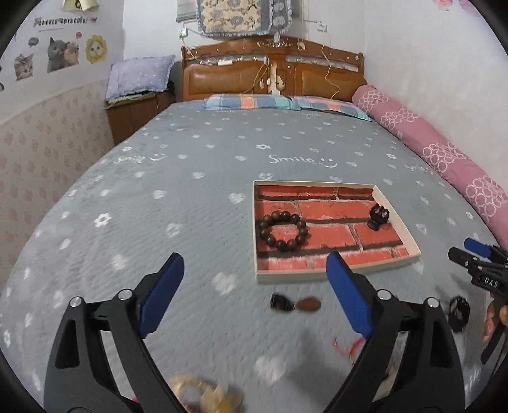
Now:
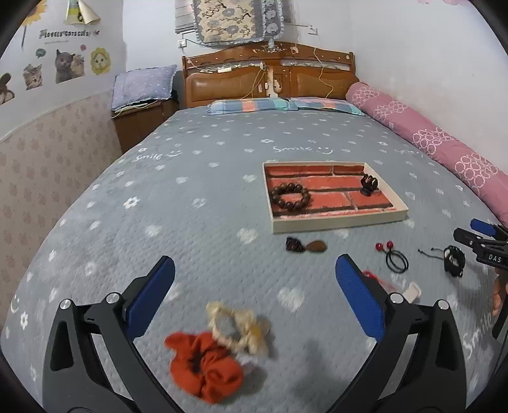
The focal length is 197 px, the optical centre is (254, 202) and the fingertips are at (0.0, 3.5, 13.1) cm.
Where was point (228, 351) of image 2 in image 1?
out of view
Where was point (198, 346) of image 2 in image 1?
out of view
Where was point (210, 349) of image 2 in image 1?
out of view
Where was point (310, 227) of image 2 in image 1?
[302, 278]
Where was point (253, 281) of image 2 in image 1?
[227, 346]
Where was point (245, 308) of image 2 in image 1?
[216, 377]
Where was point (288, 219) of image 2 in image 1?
[276, 272]
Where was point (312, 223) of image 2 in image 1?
[306, 275]
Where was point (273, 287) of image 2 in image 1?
[250, 354]
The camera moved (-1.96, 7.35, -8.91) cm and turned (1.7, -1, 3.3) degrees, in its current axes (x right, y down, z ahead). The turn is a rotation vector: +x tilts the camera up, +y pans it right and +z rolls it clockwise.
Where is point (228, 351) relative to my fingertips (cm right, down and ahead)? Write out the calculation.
Same point in image 1: out of view, so can't triangulate
Depth by eye: about 19.0 cm
Right of the camera: about -3.2 cm
Down from the camera: about 18.4 cm
Offset = (right, down, depth) - fingertips = (-3.2, 18.4, 19.0) - (0.0, 3.5, 13.1) = (-3.2, 14.9, 5.9) cm
Is that point where the fingertips would close? no
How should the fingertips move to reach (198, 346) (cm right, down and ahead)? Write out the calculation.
Same point in image 1: out of view, so can't triangulate
Depth by eye: about 17.7 cm
Right of the camera: about -6.5 cm
Down from the camera: about 16.8 cm
Offset = (right, down, depth) - fingertips = (-6.5, 16.8, 17.7) - (0.0, 3.5, 13.1) = (-6.5, 13.3, 4.6) cm
Is that point where the fingertips would close? no
